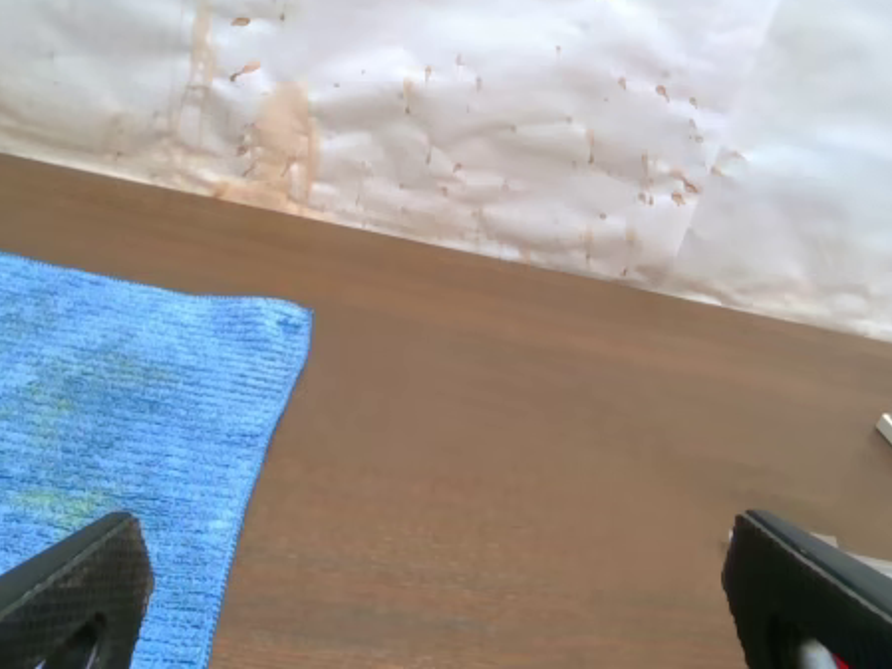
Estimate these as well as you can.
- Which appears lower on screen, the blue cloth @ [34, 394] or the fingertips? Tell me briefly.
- The fingertips are lower in the picture.
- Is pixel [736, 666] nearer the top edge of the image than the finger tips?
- No.
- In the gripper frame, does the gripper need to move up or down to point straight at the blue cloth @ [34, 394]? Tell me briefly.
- Move down.
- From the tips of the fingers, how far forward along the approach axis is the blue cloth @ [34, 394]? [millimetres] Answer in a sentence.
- The approach depth from the fingertips to the blue cloth @ [34, 394] is about 196 millimetres.
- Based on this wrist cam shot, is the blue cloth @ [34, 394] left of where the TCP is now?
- Yes.
